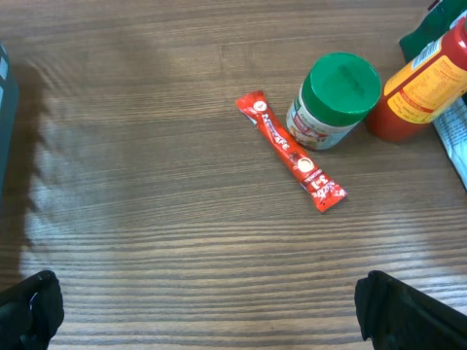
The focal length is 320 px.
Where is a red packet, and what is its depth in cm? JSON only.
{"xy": [326, 191], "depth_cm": 32.4}
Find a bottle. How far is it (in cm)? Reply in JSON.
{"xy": [456, 59], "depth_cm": 24.7}
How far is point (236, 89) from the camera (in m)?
0.374
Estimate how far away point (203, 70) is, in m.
0.381
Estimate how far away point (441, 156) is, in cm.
35.5
